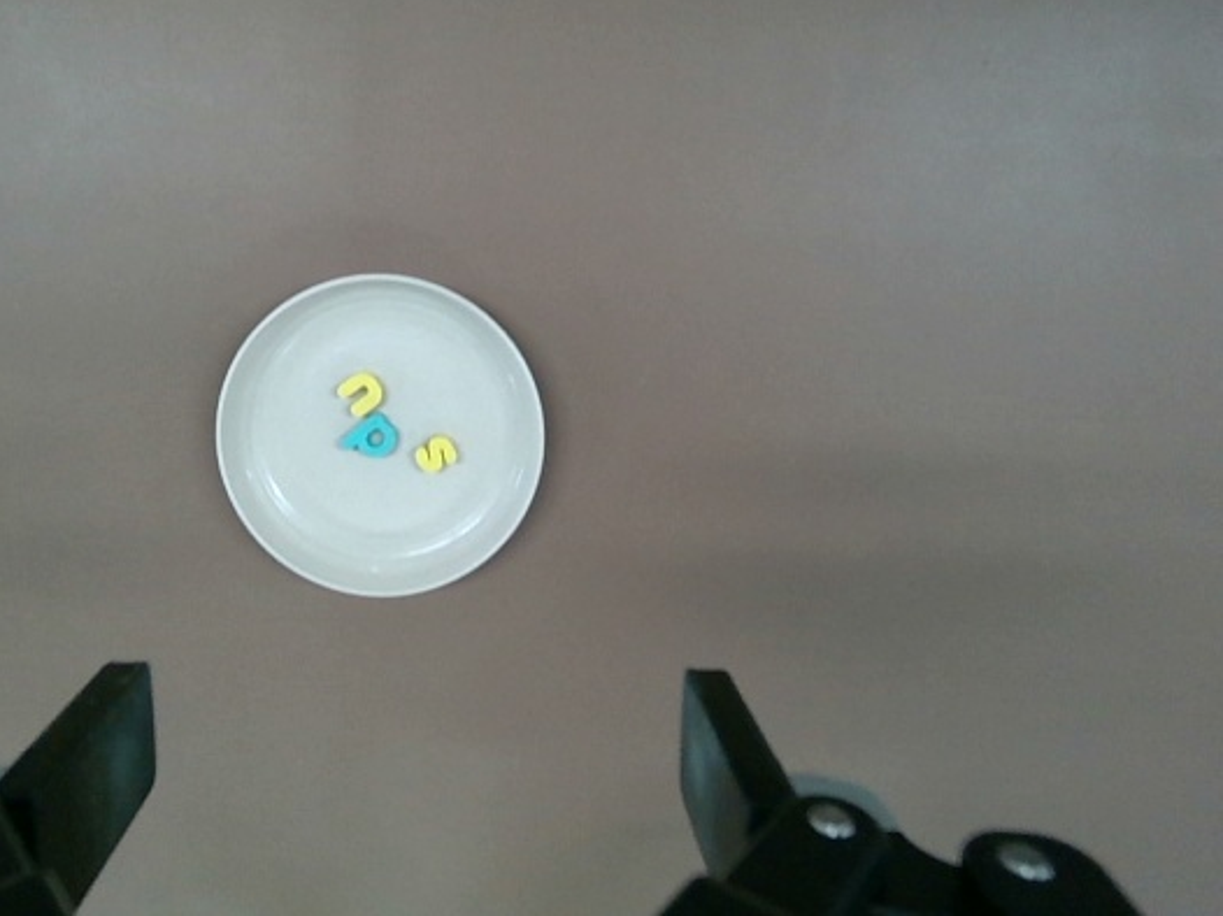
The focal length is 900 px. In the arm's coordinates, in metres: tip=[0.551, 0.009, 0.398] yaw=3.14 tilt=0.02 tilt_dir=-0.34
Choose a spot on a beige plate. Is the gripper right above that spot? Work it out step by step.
Beige plate: pixel (294, 475)
Spot straight below the gripper: (475, 389)
Error right in the picture ≈ -0.114 m
Error up in the picture ≈ -0.053 m
Picture right, in the arm's axes = (cos(yaw), sin(yaw)) = (cos(3.14), sin(3.14)) = (-1.000, 0.002)
Picture up, in the arm's axes = (-sin(yaw), cos(yaw)) = (-0.002, -1.000)
Move = error right × picture right + error up × picture up = -0.114 × (-1.000, 0.002) + (-0.053) × (-0.002, -1.000) = (0.114, 0.053) m
Target = tip + move = (0.551, 0.009) + (0.114, 0.053) = (0.665, 0.062) m
Length of the move = √(0.114² + 0.053²) = 0.126 m
Lined up (within 0.02 m)? 0.126 ≥ 0.02, so no
